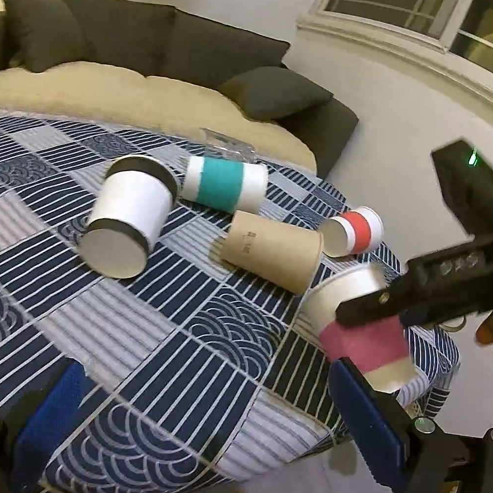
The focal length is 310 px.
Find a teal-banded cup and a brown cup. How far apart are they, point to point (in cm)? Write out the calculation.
Teal-banded cup: at (227, 185), depth: about 33.1 cm
Brown cup: at (280, 252), depth: about 26.9 cm
Difference across the image: about 9.1 cm
Depth difference = 33.1 - 26.9 = 6.2 cm
Total distance = sqrt(difference across the image^2 + depth difference^2) = sqrt(9.1^2 + 6.2^2) = 11.0 cm
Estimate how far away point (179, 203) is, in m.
0.353
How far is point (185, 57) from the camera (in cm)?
103.3
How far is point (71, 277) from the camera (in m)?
0.223
